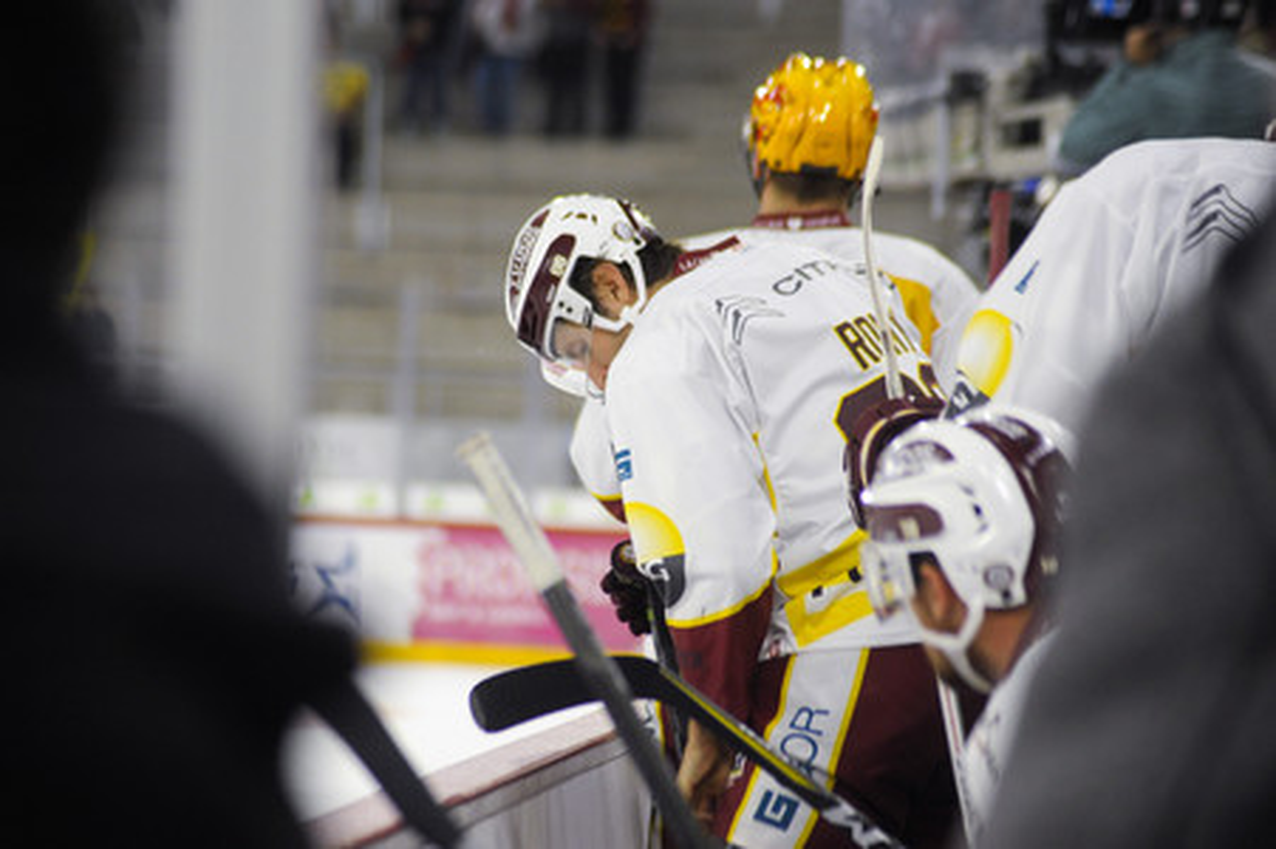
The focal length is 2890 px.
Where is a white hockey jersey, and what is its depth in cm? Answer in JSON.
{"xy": [754, 454], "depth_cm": 494.8}
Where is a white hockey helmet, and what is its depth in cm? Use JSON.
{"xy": [969, 516], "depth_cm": 372.5}
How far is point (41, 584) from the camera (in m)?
2.669
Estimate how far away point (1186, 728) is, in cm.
252.7
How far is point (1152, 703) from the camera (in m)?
2.534
